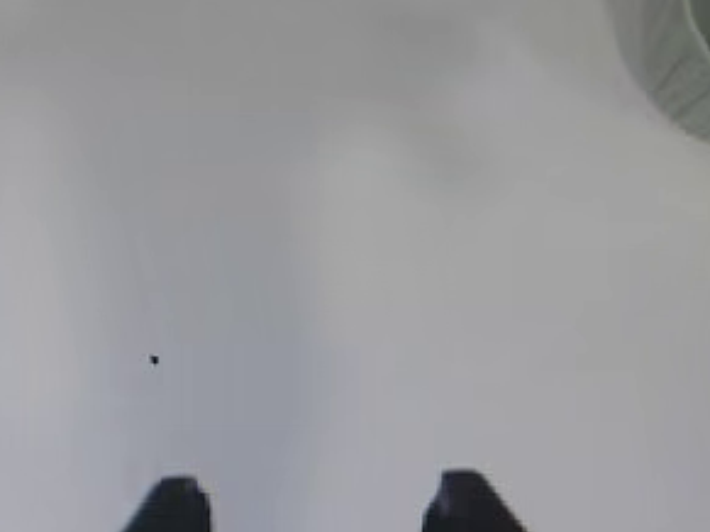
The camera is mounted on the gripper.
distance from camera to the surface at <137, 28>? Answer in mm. 432
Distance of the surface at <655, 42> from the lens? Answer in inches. 15.6
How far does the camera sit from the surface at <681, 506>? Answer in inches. 16.1
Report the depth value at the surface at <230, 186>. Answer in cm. 42.4
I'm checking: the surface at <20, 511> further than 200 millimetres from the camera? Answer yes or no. yes
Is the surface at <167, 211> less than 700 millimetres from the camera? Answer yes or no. yes
